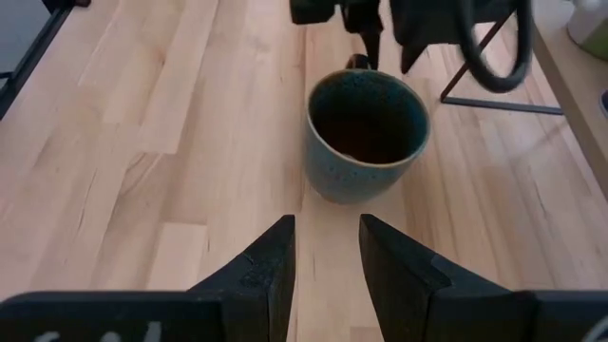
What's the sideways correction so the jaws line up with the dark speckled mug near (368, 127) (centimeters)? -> right by 5.6
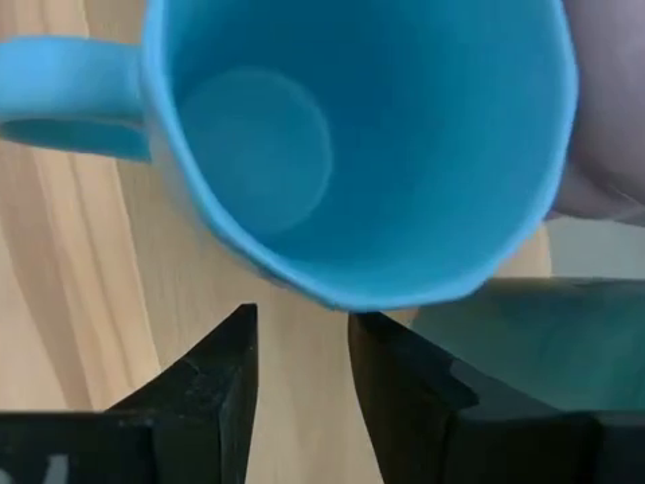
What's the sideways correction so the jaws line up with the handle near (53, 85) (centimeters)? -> left by 4.7
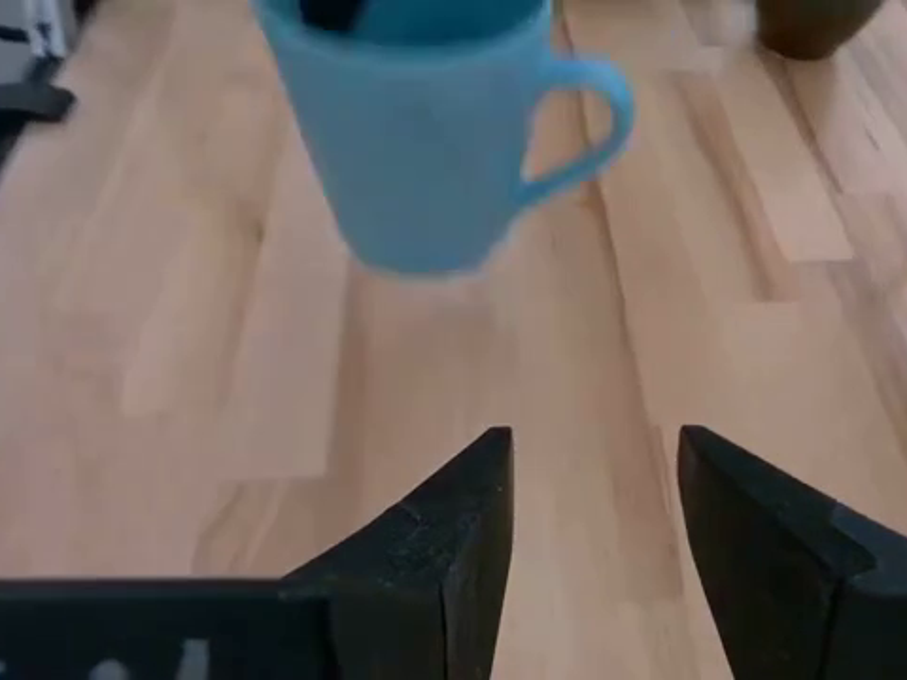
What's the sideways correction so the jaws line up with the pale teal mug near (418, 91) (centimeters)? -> left by 4.5
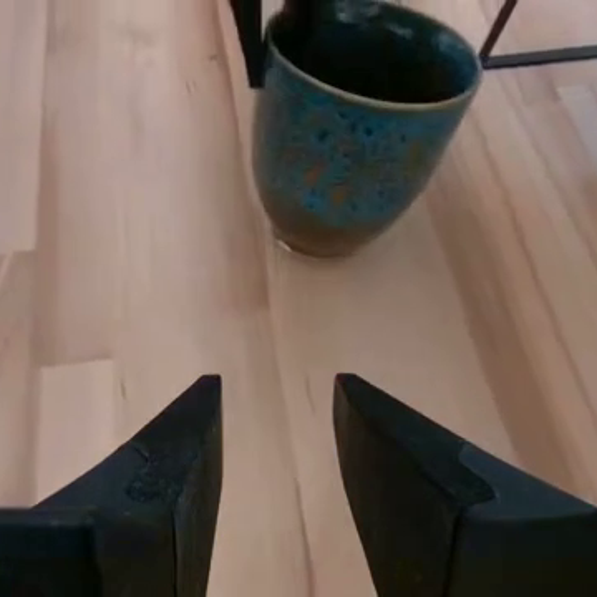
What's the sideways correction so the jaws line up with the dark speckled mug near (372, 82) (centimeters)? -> right by 6.1
